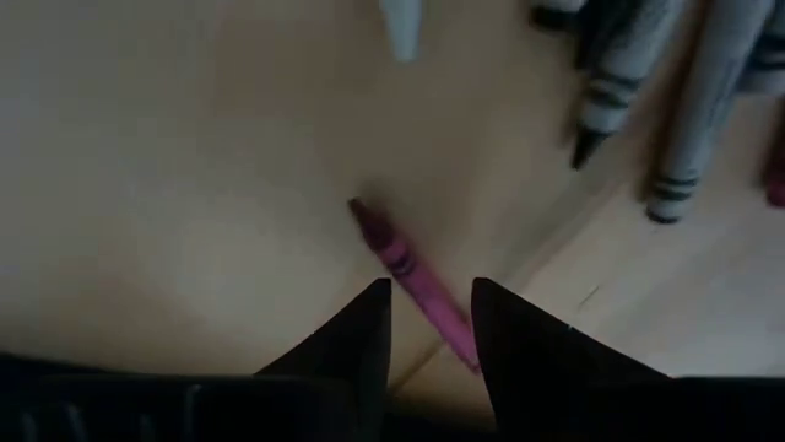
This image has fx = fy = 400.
<question>How far to the left or right of where the gripper is pointing is the maroon crayon at (x=411, y=276), in cm? Digits only. Count right as positive.</question>
<answer>-0.6</answer>
<question>What forward advance puts the fingertips level with the maroon crayon at (x=411, y=276), in cm? Digits only.</question>
<answer>0.6</answer>
<question>In the wrist camera, up or down from the end effector centerline, how far is the maroon crayon at (x=411, y=276), in cm? Digits only. Count up as positive.</question>
<answer>0.1</answer>
